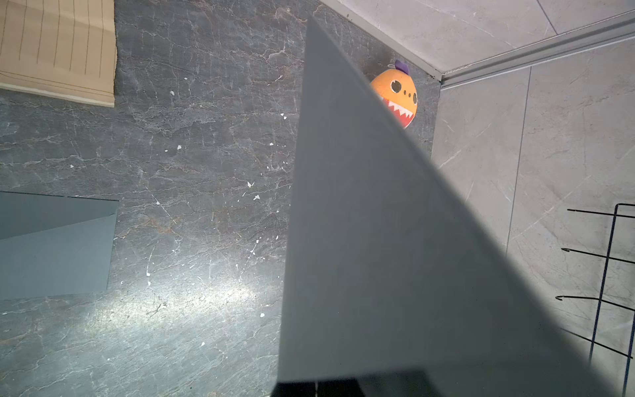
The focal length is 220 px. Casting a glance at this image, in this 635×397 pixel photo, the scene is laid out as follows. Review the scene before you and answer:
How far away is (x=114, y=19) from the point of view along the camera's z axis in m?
0.27

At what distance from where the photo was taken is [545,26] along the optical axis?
1.520ft

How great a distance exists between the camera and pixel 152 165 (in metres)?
0.30

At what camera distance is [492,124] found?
0.60 m

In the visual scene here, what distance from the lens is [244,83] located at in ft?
1.17

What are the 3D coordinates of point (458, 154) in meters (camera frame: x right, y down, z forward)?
(0.427, -0.098, 0.668)

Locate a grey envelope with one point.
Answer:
[361, 241]

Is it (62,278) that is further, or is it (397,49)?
(397,49)

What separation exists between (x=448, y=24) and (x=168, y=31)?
0.54 metres

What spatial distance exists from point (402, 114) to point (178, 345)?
1.734 feet

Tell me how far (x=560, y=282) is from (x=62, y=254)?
85.1cm

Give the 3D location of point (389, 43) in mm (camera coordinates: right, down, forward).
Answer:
(175, -330, 536)

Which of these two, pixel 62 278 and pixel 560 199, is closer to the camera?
pixel 62 278

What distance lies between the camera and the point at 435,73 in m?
0.65

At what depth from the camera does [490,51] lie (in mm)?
558

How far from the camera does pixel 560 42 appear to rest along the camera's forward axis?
482mm

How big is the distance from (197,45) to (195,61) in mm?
22

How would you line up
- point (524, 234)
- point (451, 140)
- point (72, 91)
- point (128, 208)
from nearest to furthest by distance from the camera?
point (72, 91) < point (128, 208) < point (524, 234) < point (451, 140)
